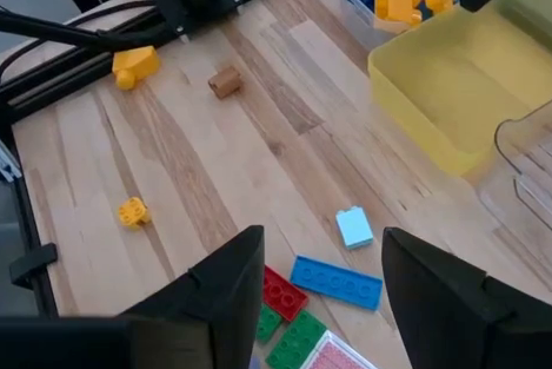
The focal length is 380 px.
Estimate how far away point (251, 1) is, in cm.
66.6
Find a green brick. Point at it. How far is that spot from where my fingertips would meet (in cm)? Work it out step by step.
Where the fingertips would meet: pixel (325, 240), depth ≈ 10.9 cm
Green brick: pixel (297, 343), depth ≈ 38.1 cm
Ahead = object depth - fingertip depth = 38.1 - 10.9 = 27.2 cm
Right of the fingertips ≈ -0.2 cm
Down from the fingertips ≈ 14.9 cm
Straight-line distance = sqrt(ahead^2 + right^2 + down^2) = sqrt(27.2^2 + (-0.2)^2 + 14.9^2) = 31.0 cm
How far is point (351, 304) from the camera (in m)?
0.406
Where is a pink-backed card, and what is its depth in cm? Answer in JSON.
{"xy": [333, 368], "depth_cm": 36.6}
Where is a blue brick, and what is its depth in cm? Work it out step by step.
Location: (324, 278)
Edges: (293, 268), (379, 295)
Size in the image = sqrt((379 - 293)^2 + (295 - 268)^2) = 90 px
Actual size ≈ 9.6 cm
Depth = focal length * actual size / size in the image = 380 * 9.6 / 90 = 40.5 cm
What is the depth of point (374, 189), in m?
0.467
